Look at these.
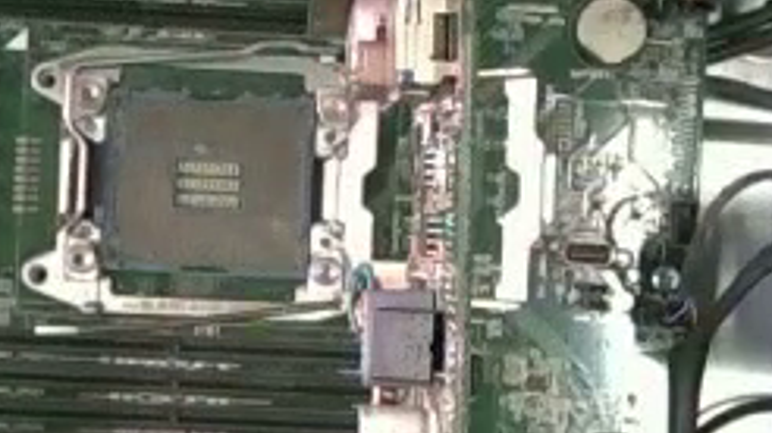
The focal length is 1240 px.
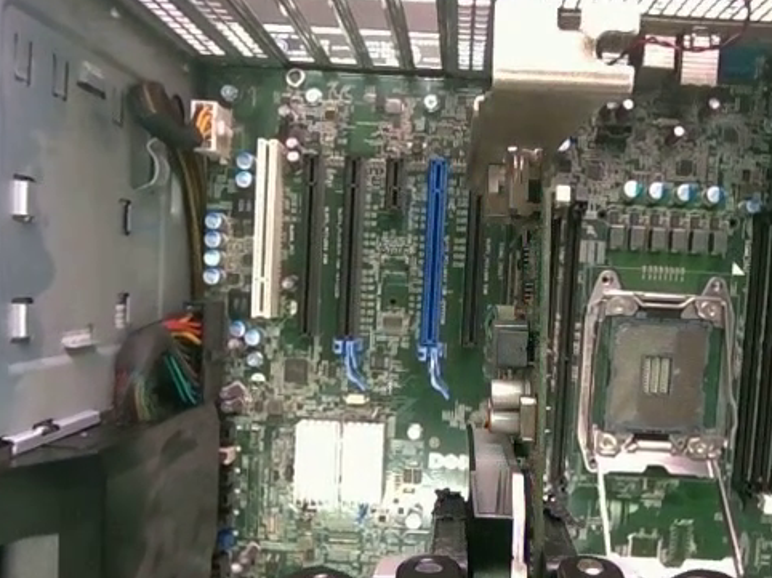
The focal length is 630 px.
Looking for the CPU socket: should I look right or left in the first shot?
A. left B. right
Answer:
A
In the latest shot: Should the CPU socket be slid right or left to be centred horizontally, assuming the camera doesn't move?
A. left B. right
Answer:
A
